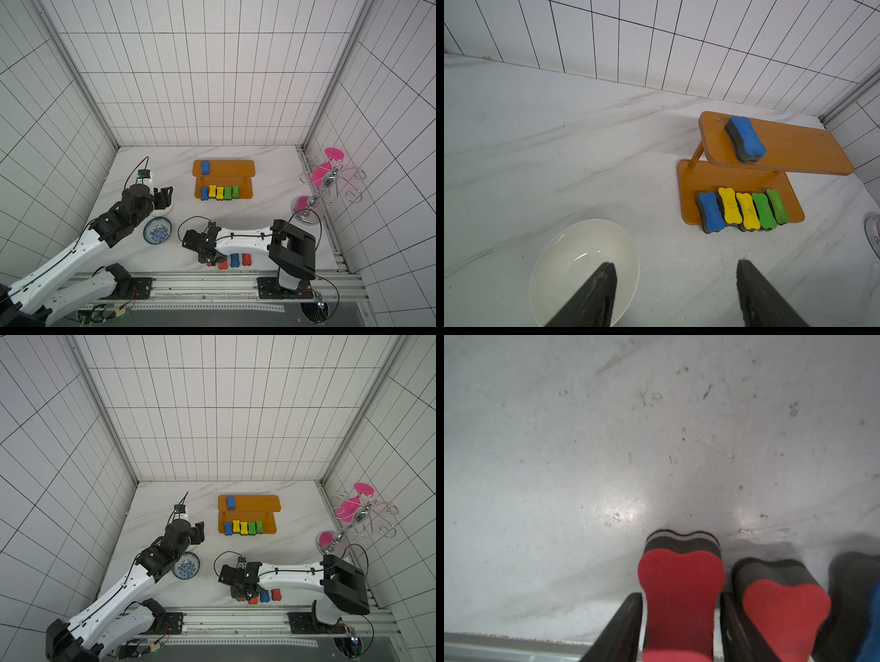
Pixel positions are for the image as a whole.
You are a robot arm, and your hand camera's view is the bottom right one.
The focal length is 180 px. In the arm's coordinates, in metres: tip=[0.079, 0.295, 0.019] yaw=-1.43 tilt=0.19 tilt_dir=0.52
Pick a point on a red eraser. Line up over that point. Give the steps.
Red eraser: pixel (681, 606)
Where the gripper would land: (681, 603)
Offset right in the picture ~ 0.001 m
Offset up in the picture ~ 0.010 m
Picture right, in the arm's axes = (cos(yaw), sin(yaw)) = (cos(-1.43), sin(-1.43)) = (0.140, -0.990)
Picture up, in the arm's axes = (-sin(yaw), cos(yaw)) = (0.990, 0.140)
Move = offset right * picture right + offset up * picture up = 0.001 * (0.140, -0.990) + 0.010 * (0.990, 0.140) = (0.010, 0.000) m
Target = tip + move = (0.079, 0.295) + (0.010, 0.000) = (0.089, 0.295) m
Length of the move = sqrt(0.010**2 + 0.000**2) = 0.010 m
Already lined up (within 0.02 m)? 0.010 < 0.02, so yes
